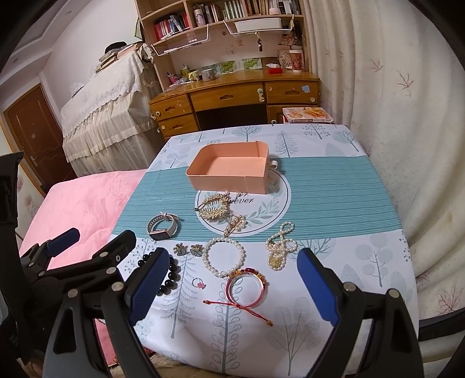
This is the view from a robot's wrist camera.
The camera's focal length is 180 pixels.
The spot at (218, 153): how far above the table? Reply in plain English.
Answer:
Measured up from the table, the spot at (218, 153) is at 0.6 inches.
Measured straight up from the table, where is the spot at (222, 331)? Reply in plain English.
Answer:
Relative to the table, the height of the spot at (222, 331) is 0.0 inches.
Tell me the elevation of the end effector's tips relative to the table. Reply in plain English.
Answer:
The fingertips are 6.1 inches off the table.
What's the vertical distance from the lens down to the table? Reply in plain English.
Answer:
The camera is 10.8 inches above the table.
